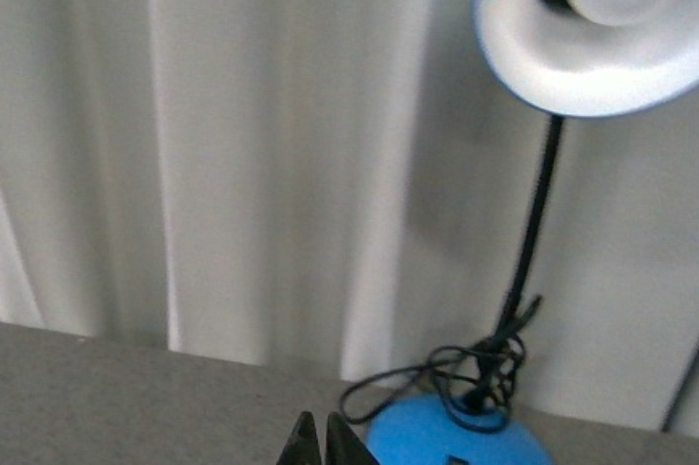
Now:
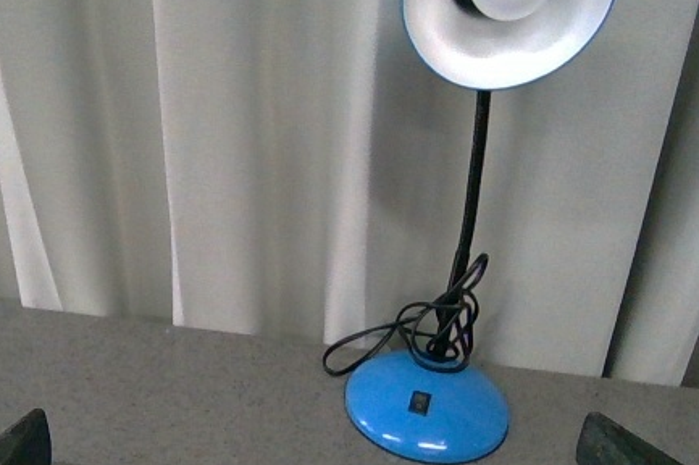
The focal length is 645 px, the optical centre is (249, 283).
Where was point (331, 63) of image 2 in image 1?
[364, 59]
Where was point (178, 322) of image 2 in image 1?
[174, 347]
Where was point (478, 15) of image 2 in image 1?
[570, 15]
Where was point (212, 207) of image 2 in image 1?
[215, 224]
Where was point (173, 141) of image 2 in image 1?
[170, 147]
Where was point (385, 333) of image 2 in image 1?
[413, 374]
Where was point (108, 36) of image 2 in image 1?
[95, 16]
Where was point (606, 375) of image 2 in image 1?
[667, 429]
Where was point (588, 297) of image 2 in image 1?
[655, 345]
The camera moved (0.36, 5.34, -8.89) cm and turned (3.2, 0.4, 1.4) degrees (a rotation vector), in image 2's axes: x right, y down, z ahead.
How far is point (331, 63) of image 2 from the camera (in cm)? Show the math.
Same point in image 1: (364, 59)
Lens distortion: small
Corrected for the turn = (364, 59) rotated by (-3.2, -0.4, -1.4) degrees = (352, 96)
Parallax in y = 96 − 63 = 33 px
Pixels from centre = 96 − 283 = -187 px
Depth = (focal length × move down − pixels from centre × move ahead) ÷ parallax = (645 × 5.34 − (-187) × (-8.89)) ÷ 33 = (3444.3 − 1662.43) ÷ 33 = 1781.87 ÷ 33 = 54.0 cm
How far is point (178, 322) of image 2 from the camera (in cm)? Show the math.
Same point in image 1: (174, 347)
Lens distortion: small
Corrected for the turn = (174, 347) rotated by (-3.2, -0.4, -1.4) degrees = (171, 386)
Parallax in y = 386 − 322 = 64 px
Pixels from centre = 386 − 283 = 103 px
Depth = (focal length × move down − pixels from centre × move ahead) ÷ parallax = (645 × 5.34 − 103 × (-8.89)) ÷ 64 = (3444.3 − (-915.67)) ÷ 64 = 4359.97 ÷ 64 = 68.1 cm
